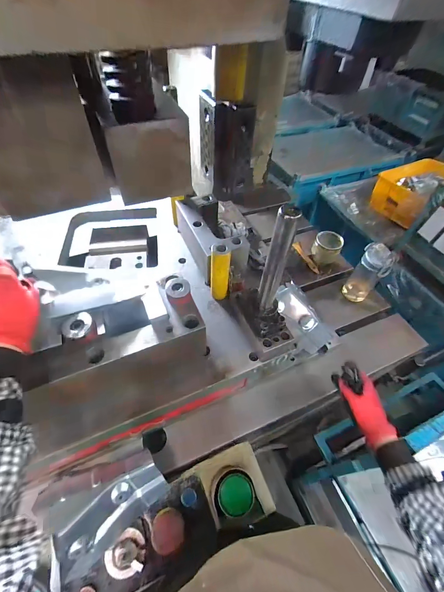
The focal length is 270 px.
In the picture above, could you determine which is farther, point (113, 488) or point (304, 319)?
point (304, 319)

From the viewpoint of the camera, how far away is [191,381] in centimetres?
56.2

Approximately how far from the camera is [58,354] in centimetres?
41.1

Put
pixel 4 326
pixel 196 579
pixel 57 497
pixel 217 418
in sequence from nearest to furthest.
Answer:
pixel 196 579 → pixel 4 326 → pixel 57 497 → pixel 217 418

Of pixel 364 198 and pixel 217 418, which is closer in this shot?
pixel 217 418

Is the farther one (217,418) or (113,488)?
(217,418)

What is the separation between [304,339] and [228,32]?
604 mm

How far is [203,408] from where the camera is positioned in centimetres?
56.3

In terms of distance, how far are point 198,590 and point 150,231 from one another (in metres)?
0.809

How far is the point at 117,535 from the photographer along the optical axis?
1.586 ft

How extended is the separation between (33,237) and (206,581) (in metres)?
0.815

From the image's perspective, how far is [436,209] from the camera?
1311mm

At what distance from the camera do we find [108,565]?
0.458 meters

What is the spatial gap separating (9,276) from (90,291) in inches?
5.01

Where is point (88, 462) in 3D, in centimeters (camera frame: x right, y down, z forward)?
(-26.8, 33.4, 53.3)

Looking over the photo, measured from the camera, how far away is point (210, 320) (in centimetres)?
60.4

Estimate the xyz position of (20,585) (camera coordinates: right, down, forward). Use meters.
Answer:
(-0.148, 0.213, 0.196)

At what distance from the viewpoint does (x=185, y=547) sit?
18.90 inches

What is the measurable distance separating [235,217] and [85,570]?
3.170 ft

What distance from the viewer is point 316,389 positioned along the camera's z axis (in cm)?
71.3

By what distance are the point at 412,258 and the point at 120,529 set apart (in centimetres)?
170.9

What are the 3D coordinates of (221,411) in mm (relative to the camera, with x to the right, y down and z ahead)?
(-2, 272, 632)

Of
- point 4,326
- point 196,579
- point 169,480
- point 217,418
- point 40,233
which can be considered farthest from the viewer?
point 40,233
